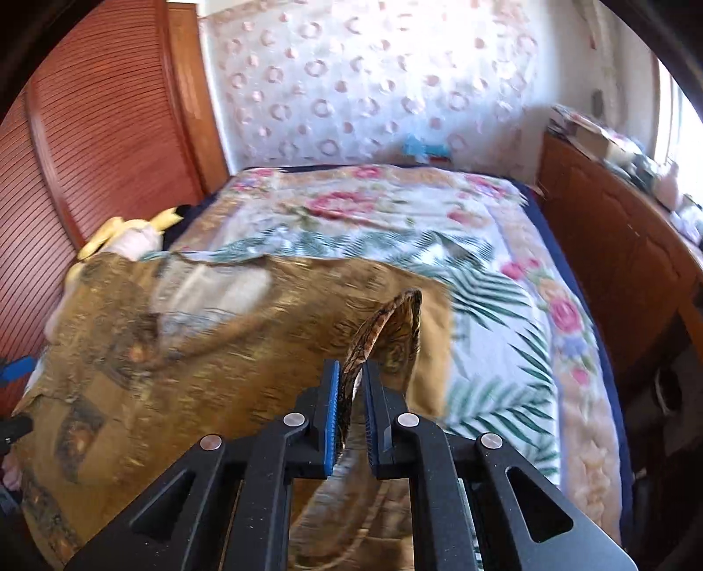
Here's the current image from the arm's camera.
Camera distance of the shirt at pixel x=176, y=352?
22.5 cm
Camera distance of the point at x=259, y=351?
22.2 cm
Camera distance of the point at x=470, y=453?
6.1 cm
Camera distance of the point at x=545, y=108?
112.9 cm
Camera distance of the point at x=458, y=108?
135.0 cm
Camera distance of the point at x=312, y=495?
13.8 cm
